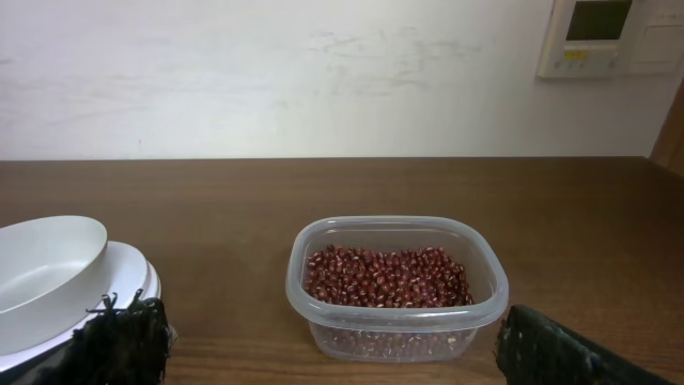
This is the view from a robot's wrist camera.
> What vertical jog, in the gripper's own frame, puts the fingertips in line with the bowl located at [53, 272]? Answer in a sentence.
Go 119 millimeters down.
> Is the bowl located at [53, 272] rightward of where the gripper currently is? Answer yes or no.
no
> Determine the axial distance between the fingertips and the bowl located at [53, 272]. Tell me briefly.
Still 173 millimeters.
